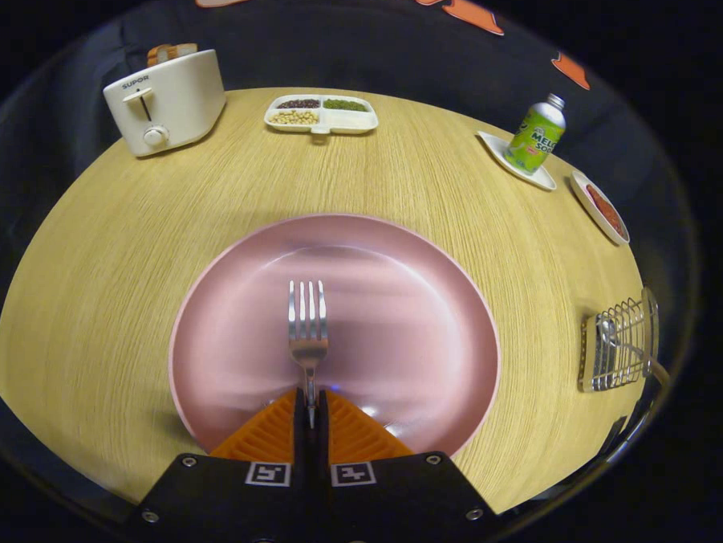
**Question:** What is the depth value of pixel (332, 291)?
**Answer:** 17.9 cm

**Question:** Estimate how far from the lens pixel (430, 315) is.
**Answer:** 18.3 cm

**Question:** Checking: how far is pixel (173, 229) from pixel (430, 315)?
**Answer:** 23.2 cm

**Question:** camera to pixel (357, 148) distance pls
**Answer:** 29.5 cm

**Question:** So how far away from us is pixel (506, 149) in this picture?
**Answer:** 34.7 cm

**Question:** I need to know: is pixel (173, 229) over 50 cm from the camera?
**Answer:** nope

